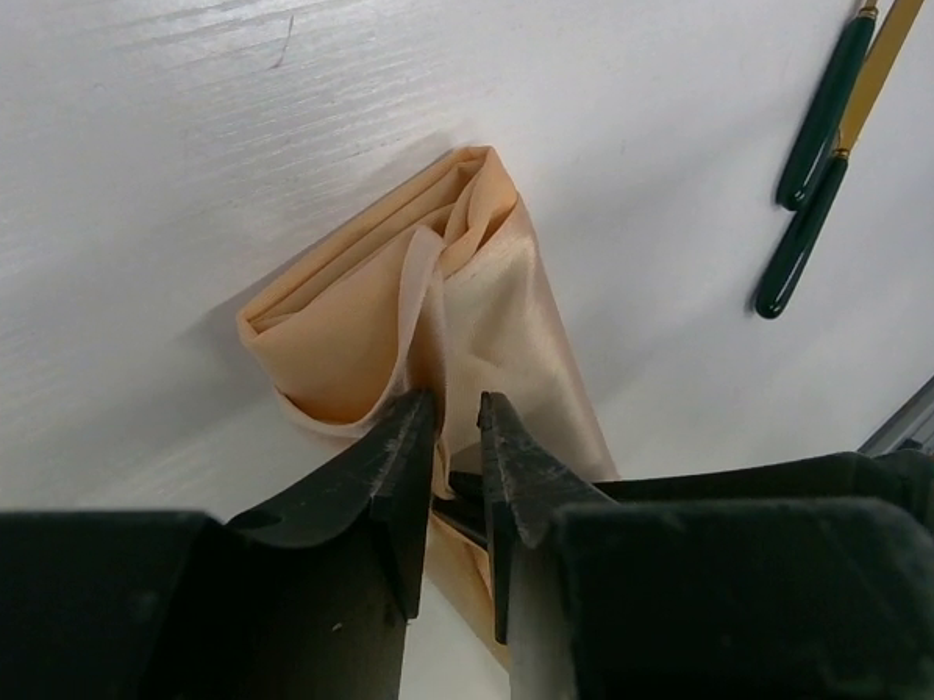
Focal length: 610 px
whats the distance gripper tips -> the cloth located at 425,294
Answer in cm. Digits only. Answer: 2.8
